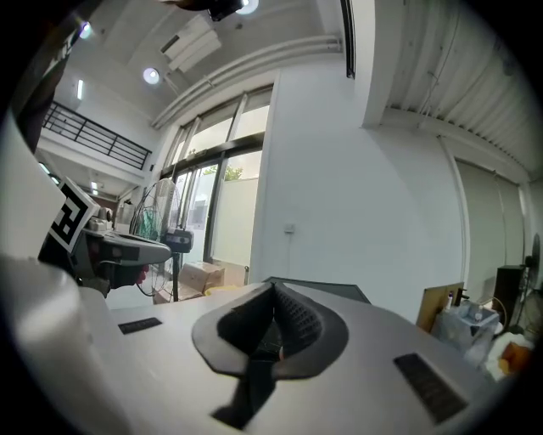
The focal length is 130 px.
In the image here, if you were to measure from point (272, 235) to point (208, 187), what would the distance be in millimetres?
1809

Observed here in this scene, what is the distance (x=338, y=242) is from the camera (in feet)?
3.649

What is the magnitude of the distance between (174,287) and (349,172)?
1891 mm

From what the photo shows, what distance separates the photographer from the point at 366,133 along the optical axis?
117.5cm

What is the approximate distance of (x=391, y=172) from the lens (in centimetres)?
103.4

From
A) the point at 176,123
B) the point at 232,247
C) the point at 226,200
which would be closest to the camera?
the point at 232,247

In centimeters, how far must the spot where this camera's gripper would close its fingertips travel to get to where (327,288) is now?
86.9

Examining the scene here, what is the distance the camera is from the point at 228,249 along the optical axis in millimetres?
1923

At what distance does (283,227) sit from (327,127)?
1.344m

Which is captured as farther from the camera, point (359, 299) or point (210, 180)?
point (210, 180)

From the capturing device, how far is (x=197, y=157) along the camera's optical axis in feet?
8.321

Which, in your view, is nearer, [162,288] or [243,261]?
[162,288]

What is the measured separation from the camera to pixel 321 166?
1287 millimetres

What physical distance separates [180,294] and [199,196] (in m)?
1.862

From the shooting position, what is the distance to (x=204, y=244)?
6.941 feet

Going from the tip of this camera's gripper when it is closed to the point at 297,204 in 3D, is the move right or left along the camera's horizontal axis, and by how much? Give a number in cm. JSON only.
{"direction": "right", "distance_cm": 23.1}

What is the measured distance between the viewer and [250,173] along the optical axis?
204.0 centimetres

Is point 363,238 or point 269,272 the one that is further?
point 269,272

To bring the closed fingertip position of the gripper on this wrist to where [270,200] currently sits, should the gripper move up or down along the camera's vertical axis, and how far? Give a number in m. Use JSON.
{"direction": "up", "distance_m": 0.247}

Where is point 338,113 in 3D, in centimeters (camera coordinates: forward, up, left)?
(132.4, 138.7, -83.6)

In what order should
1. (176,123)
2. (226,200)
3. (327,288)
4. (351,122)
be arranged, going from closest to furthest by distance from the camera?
(327,288) < (351,122) < (226,200) < (176,123)

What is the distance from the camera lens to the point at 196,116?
3.199m

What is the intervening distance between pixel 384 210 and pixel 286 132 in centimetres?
147.5

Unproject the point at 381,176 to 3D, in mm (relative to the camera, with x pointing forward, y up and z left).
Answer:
(1068, 432, -1081)

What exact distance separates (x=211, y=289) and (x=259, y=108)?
11.344ft

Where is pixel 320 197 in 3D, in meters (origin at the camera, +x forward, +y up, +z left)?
(1.240, 0.210, -0.446)

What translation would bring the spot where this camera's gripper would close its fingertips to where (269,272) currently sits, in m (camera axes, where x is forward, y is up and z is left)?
(1.161, -0.496, 0.055)
